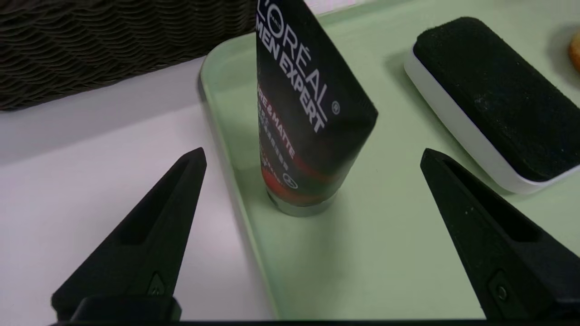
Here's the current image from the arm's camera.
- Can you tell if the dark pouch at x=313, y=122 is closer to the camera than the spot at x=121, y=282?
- No.
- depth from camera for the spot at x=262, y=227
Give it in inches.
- About 7.3 inches.
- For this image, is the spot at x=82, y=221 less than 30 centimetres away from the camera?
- Yes.
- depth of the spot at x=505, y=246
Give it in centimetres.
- About 7.4 centimetres.
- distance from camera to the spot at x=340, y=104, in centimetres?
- About 7.6 centimetres.
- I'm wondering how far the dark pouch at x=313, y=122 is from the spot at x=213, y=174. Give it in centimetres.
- About 13.0 centimetres.
